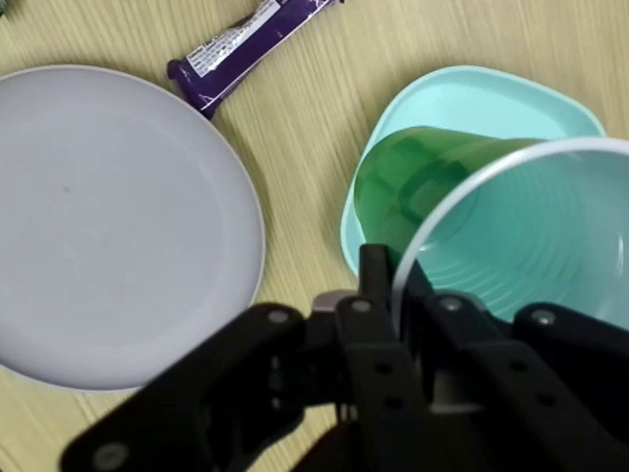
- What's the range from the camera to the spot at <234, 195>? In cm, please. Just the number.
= 42.4
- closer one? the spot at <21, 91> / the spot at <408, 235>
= spot at <408, 235>
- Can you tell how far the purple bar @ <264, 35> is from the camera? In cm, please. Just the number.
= 37.2
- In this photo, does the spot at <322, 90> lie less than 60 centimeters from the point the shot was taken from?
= Yep
